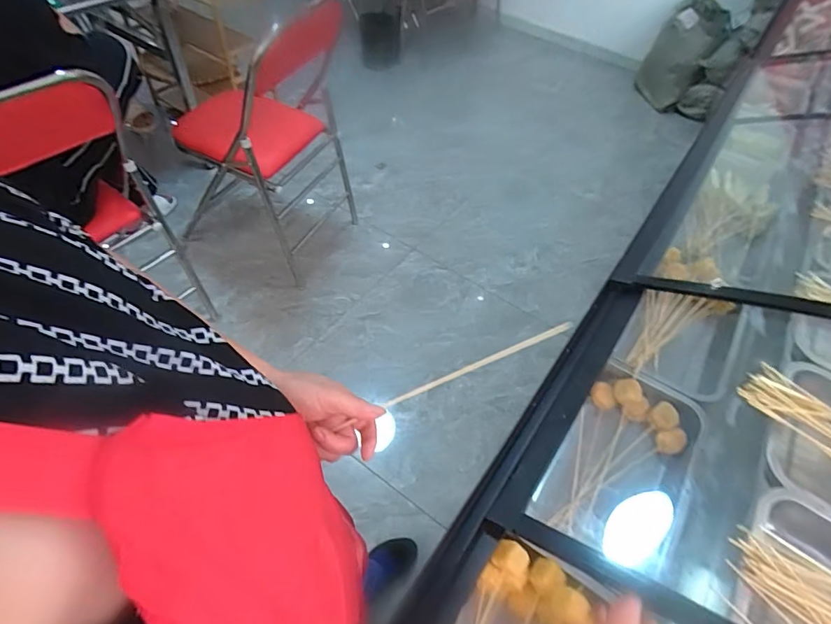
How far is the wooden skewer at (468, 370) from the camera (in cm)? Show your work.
Edges: (384, 405), (572, 323)
Actual size ≈ 19.9 cm
Size in the image = √((572 - 384)² + (405 - 323)²) = 205 px
Focal length ≈ 450 px
Distance from the camera = focal length · actual size / size in the image = 450 · 19.9 / 205 = 43.7 cm
